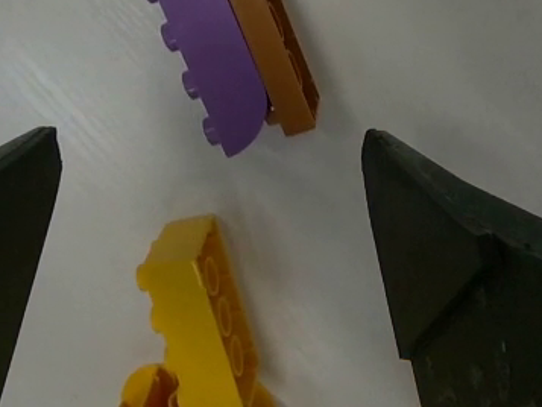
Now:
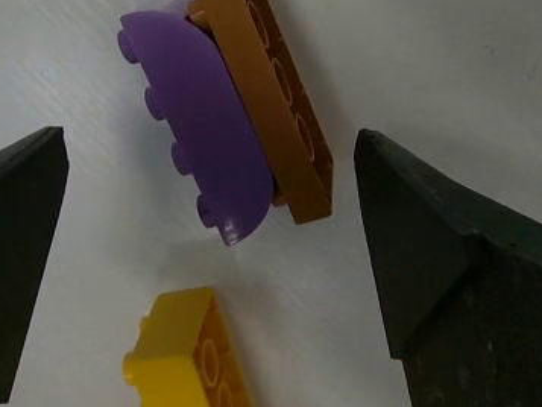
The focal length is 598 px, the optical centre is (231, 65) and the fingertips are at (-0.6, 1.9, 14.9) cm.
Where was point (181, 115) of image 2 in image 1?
[192, 45]
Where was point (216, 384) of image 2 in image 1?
[217, 295]
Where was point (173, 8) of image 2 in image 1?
out of view
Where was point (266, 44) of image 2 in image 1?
out of view
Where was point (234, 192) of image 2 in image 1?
[234, 112]
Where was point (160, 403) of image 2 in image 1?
[168, 306]
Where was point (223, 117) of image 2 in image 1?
[227, 46]
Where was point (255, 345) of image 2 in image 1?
[251, 269]
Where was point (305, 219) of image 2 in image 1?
[293, 132]
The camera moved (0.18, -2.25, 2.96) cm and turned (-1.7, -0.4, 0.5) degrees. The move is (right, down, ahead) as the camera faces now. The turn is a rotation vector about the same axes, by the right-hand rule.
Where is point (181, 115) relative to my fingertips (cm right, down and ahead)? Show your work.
Match in image 1: (192, 45)
Lens distortion: small
Corrected for the turn = (192, 45) rotated by (1.7, 0.4, -0.5) degrees = (196, 28)
Parallax in y = 28 - 115 = -87 px
Pixels from centre = 28 - 65 = -37 px
Depth = (focal length * move down - pixels from centre * move ahead) / parallax = (598 * (-2.25) - (-37) * 2.96) / (-87) = (-1345.5 - (-109.52)) / (-87) = -1235.98 / (-87) = 14.2 cm
Right of the camera = (x - centre x) * depth / focal length = (181 - 231) * 14.2 / 598 = -1.2 cm
Down from the camera = (y - centre y) * depth / focal length = (115 - 65) * 14.2 / 598 = 1.2 cm
Offset = (right, down, depth) - fingertips = (-1.2, 1.2, 14.2) - (-0.6, 1.9, 14.9) = (-0.6, -0.7, -0.7) cm
Between the fingers? yes
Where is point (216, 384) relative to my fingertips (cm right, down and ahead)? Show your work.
Match in image 1: (217, 295)
Lens distortion: small
Corrected for the turn = (217, 295) rotated by (1.7, 0.4, -0.5) degrees = (223, 275)
Parallax in y = 275 - 384 = -109 px
Pixels from centre = 275 - 65 = 210 px
Depth = (focal length * move down - pixels from centre * move ahead) / parallax = (598 * (-2.25) - 210 * 2.96) / (-109) = (-1345.5 - 621.6) / (-109) = -1967.1 / (-109) = 18.0 cm
Right of the camera ~ -0.5 cm
Down from the camera ~ 9.7 cm
Offset = (right, down, depth) - fingertips = (-0.5, 9.7, 18.0) - (-0.6, 1.9, 14.9) = (0.1, 7.8, 3.1) cm
Between the fingers? no
